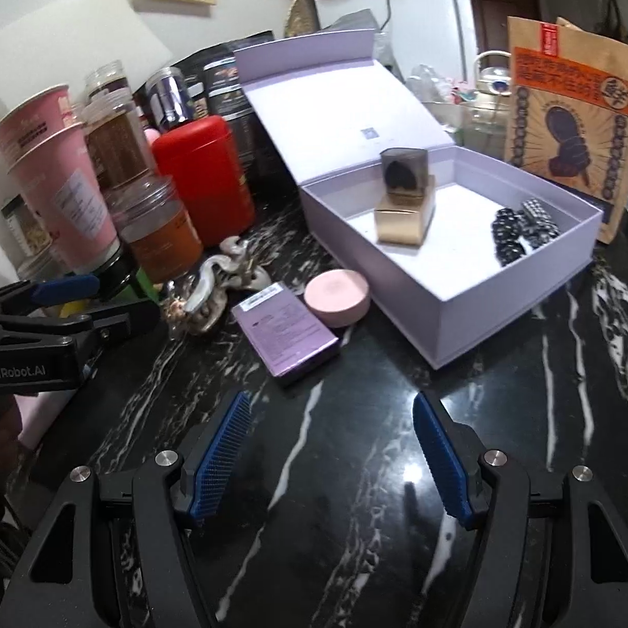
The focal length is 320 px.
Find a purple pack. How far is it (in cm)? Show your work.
Pixel: (290, 339)
Edge pixels: (256, 349), (311, 313)
Span in the image = √((311 − 256)² + (349 − 313)²) = 66 px
True span ≈ 4.9 cm
Depth = focal length × true span ÷ span in the image = 320 × 4.9 ÷ 66 = 23.8 cm
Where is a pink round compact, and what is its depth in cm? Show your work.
Pixel: (336, 295)
Edge pixels: (311, 311), (367, 283)
Span in the image = √((367 − 311)² + (311 − 283)²) = 63 px
True span ≈ 4.8 cm
Depth = focal length × true span ÷ span in the image = 320 × 4.8 ÷ 63 = 24.4 cm
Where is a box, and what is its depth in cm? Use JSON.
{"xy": [330, 108], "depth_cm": 35.0}
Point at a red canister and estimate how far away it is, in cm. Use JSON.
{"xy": [198, 153], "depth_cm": 29.6}
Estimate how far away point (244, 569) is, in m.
0.125
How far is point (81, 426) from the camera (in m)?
0.207
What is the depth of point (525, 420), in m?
0.160
